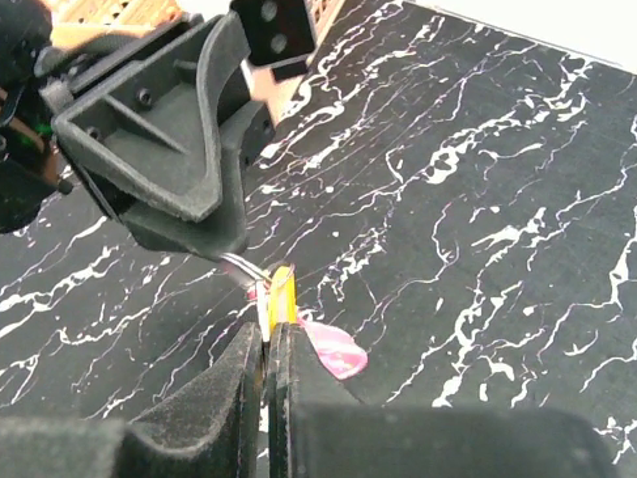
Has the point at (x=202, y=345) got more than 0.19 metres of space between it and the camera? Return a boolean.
True

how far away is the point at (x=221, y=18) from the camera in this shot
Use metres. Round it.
0.24 metres from the camera.

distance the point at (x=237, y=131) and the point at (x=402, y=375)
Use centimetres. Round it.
I'd say 19 centimetres.

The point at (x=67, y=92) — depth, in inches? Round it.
Estimated at 8 inches.

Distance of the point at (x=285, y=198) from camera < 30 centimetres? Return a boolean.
False

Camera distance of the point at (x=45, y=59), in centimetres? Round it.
Maybe 26 centimetres.

